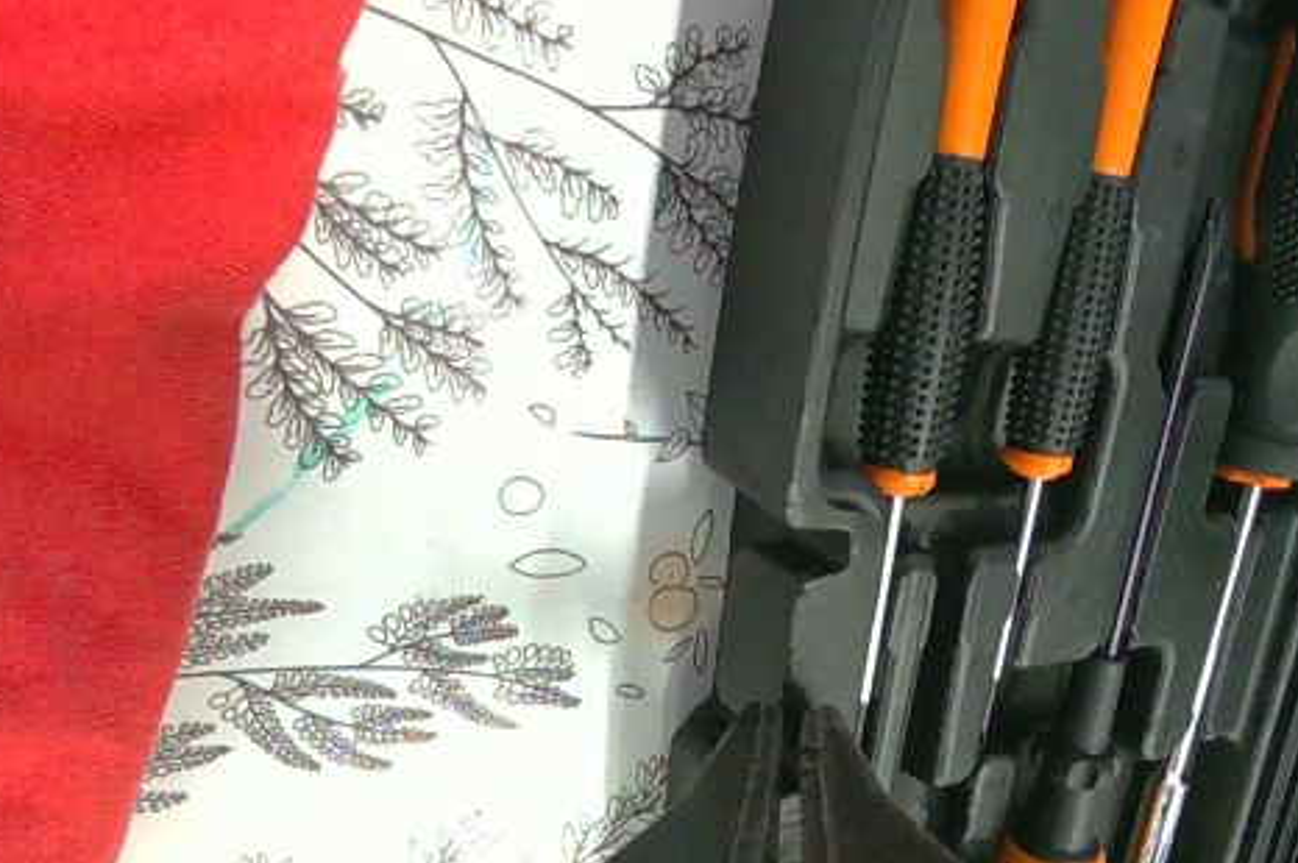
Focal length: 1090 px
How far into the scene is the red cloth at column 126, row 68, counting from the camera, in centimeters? About 9.4cm.
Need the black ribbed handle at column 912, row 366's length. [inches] About 1.6in.
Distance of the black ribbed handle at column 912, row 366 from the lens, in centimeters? About 14.7cm.
